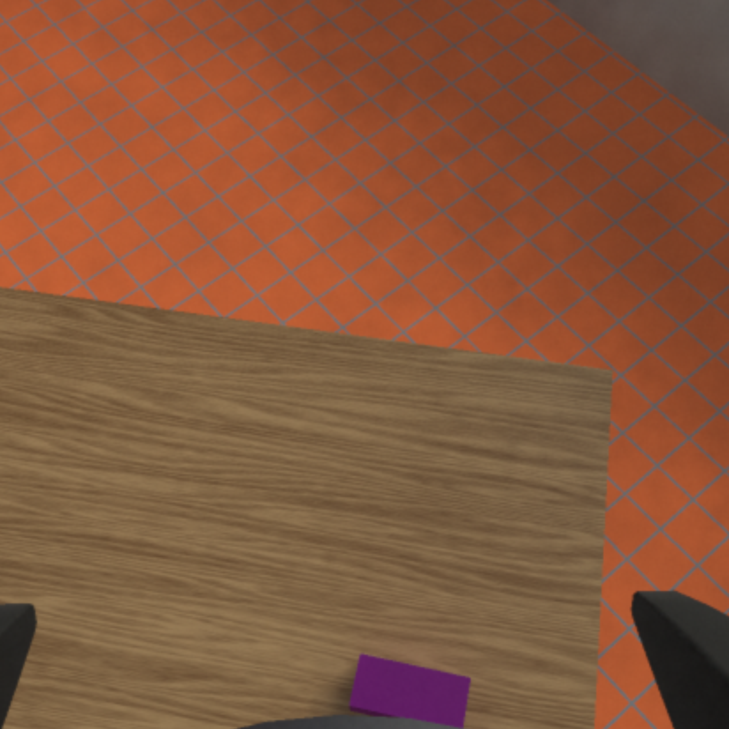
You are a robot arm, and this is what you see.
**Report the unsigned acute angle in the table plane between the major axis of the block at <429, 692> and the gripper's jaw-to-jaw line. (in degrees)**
14°.

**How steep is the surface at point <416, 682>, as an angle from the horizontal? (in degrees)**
0°.

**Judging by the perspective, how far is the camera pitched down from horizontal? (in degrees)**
62°.

